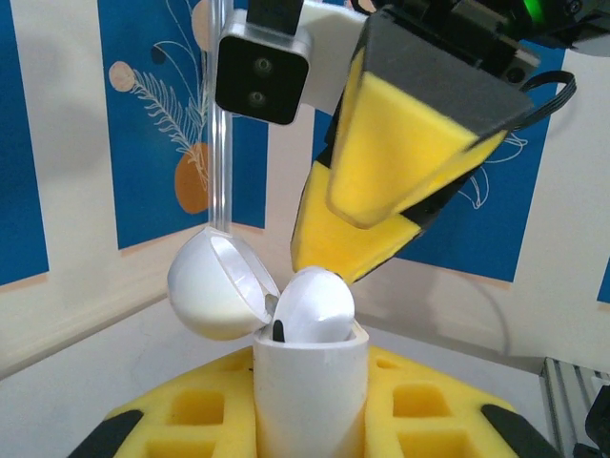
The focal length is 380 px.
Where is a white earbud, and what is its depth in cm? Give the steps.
Location: (315, 303)
Opposite edges: (276, 305), (354, 305)
Span in pixels = 354 − 276 = 78 px
Actual span ≈ 1.4 cm
Distance from the camera = focal length × actual span ÷ span in pixels = 380 × 1.4 ÷ 78 = 6.8 cm
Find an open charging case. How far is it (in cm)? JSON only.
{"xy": [310, 392], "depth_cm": 5.8}
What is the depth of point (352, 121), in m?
0.101
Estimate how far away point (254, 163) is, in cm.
86.9
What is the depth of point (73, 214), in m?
0.613
